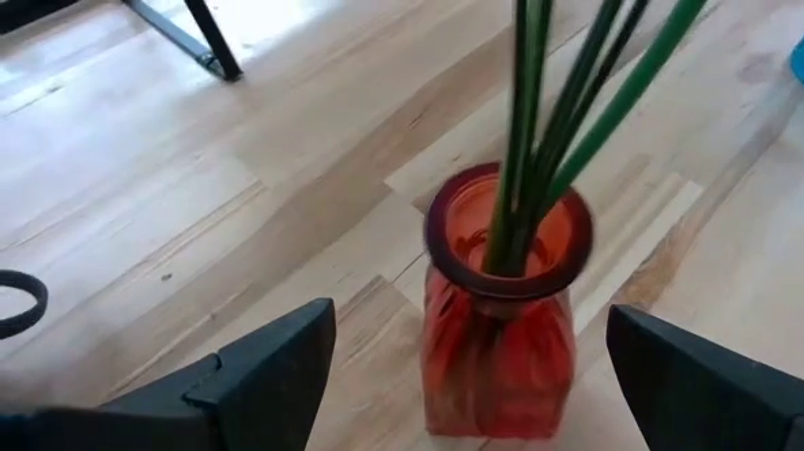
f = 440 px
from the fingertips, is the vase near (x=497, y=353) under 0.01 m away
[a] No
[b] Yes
a

